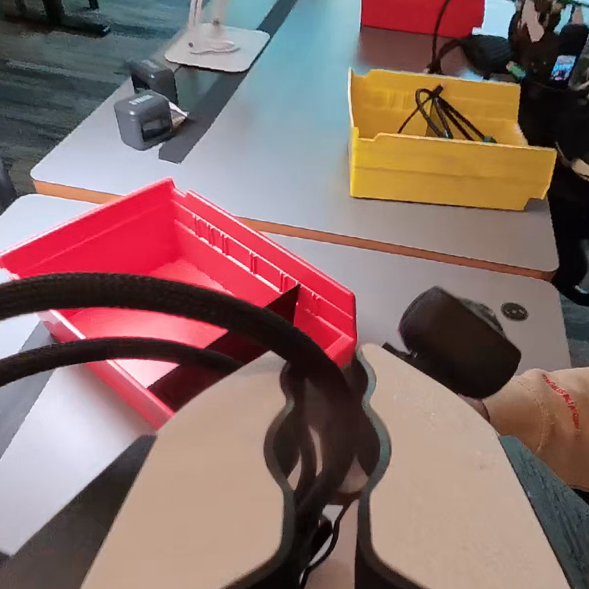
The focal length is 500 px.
A string stretched from the grey table at [93, 442] to the spot at [323, 432] would measure forty-two centimetres.
The spot at [323, 432] has a depth from the camera of thirteen centimetres.
The spot at [170, 207] appears at a camera distance of sixty-five centimetres.
For the grey table at [93, 442] versus the spot at [350, 441], closer to the camera is the spot at [350, 441].
Of the spot at [158, 156] and the spot at [370, 406], the more distant from the viewpoint is the spot at [158, 156].
The camera is separated from the spot at [354, 29] by one hundred thirty-two centimetres.
The estimated depth of the spot at [169, 395] from the camera is forty-seven centimetres.
